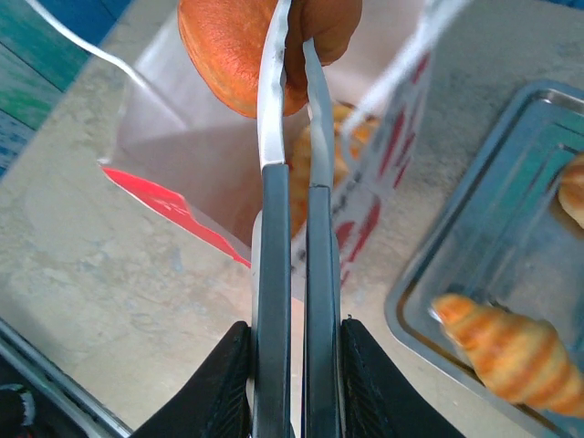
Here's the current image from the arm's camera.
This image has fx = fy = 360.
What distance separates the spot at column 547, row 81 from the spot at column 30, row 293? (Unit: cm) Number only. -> 70.5
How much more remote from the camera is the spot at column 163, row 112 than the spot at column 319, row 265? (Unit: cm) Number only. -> 14.4
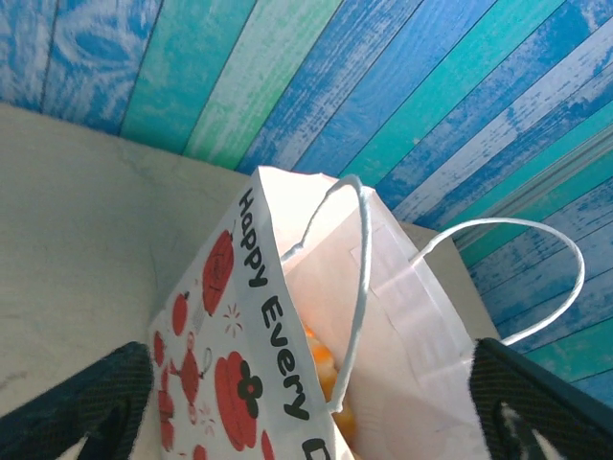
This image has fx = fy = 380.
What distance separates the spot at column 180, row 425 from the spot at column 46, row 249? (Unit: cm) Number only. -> 23.9
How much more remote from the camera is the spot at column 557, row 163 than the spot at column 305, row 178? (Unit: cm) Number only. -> 56.6
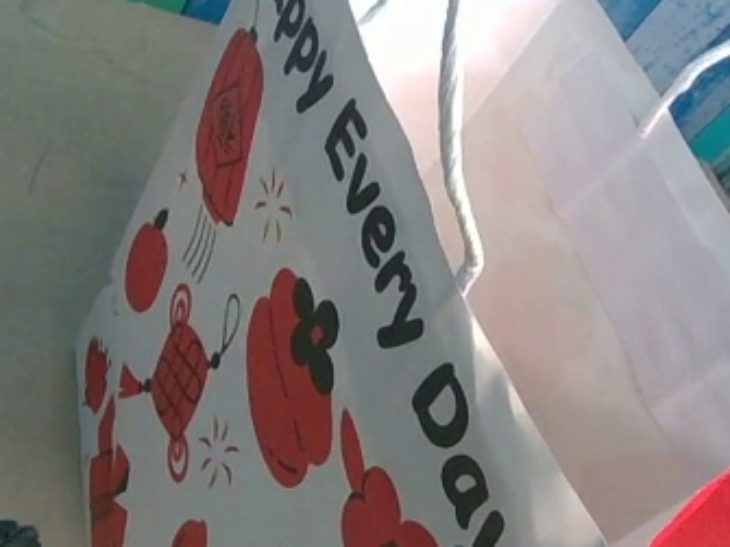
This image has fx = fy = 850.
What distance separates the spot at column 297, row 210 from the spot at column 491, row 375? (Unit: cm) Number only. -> 8.7
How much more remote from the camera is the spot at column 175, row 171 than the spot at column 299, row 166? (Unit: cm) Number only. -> 8.2
